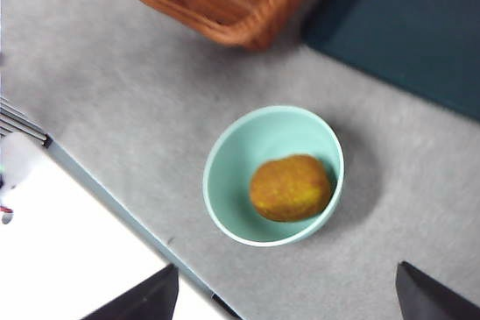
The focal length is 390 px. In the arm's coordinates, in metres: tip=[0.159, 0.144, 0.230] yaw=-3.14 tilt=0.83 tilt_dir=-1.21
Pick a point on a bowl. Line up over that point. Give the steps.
Bowl: pixel (229, 160)
Going straight down, the gripper lands at: (384, 317)
Offset right in the image ≈ -0.117 m
Offset up in the image ≈ 0.130 m
Image right, in the arm's axes = (cos(yaw), sin(yaw)) = (cos(-3.14), sin(-3.14)) = (-1.000, -0.002)
Image up, in the arm's axes = (-sin(yaw), cos(yaw)) = (0.002, -1.000)
Move = offset right × image right + offset up × image up = -0.117 × (-1.000, -0.002) + 0.130 × (0.002, -1.000) = (0.117, -0.130) m
New position = tip + move = (0.159, 0.144) + (0.117, -0.130) = (0.276, 0.014) m
Length of the move = √(0.117² + (-0.130)²) = 0.175 m
Lined up already (within 0.02 m)? 0.175 ≥ 0.02, so no
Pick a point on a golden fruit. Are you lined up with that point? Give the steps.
Golden fruit: pixel (291, 188)
Going straight down, the gripper lands at: (384, 317)
Offset right in the image ≈ -0.058 m
Offset up in the image ≈ 0.096 m
Image right, in the arm's axes = (cos(yaw), sin(yaw)) = (cos(-3.14), sin(-3.14)) = (-1.000, -0.002)
Image up, in the arm's axes = (-sin(yaw), cos(yaw)) = (0.002, -1.000)
Move = offset right × image right + offset up × image up = -0.058 × (-1.000, -0.002) + 0.096 × (0.002, -1.000) = (0.058, -0.096) m
New position = tip + move = (0.159, 0.144) + (0.058, -0.096) = (0.217, 0.048) m
Length of the move = √(0.058² + (-0.096)²) = 0.112 m
Lined up (within 0.02 m)? 0.112 ≥ 0.02, so no
